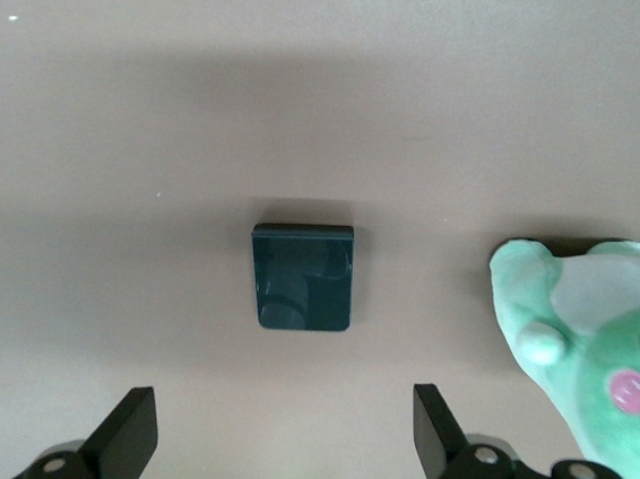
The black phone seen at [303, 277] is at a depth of 317 millimeters.
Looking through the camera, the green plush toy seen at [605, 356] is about 192 millimeters away.
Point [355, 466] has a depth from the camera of 419 millimeters.
